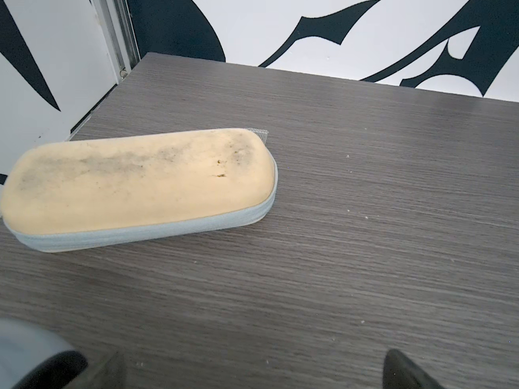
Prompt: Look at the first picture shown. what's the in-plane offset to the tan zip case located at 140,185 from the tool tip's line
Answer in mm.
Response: 68 mm to the left, 28 mm up

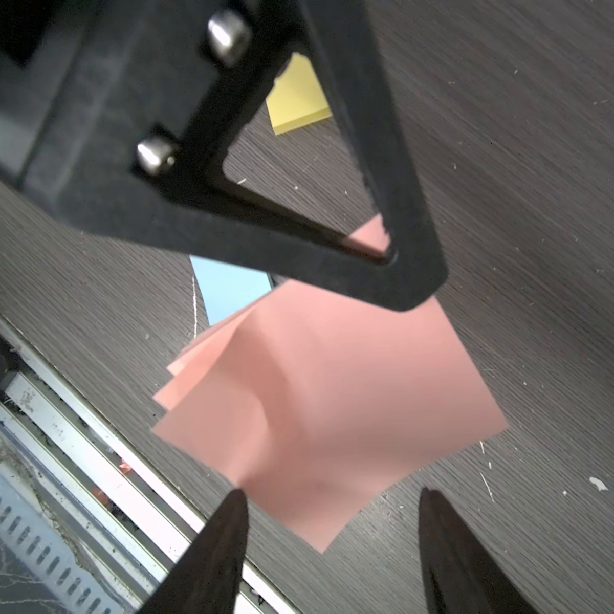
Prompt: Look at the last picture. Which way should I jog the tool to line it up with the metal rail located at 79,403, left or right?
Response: left

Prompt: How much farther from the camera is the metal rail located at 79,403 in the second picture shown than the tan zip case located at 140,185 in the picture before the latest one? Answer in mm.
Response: 100 mm

